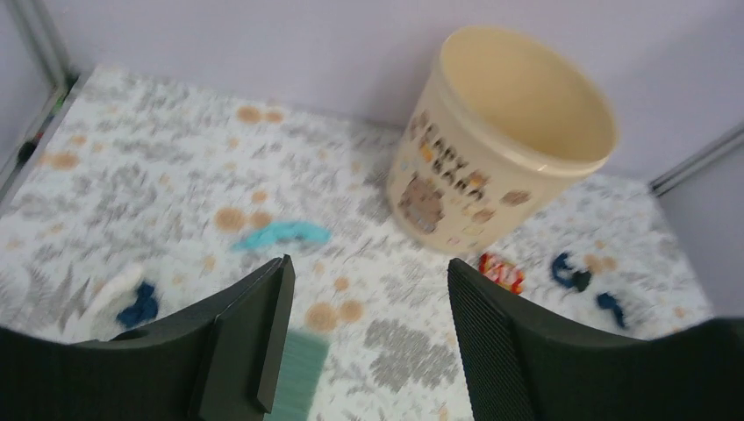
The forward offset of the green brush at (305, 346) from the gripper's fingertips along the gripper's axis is 3.3 in.
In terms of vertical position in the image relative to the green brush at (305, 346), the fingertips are further up.
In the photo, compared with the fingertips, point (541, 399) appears lower.
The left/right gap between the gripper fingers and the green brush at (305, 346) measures 3.1 in to the left.
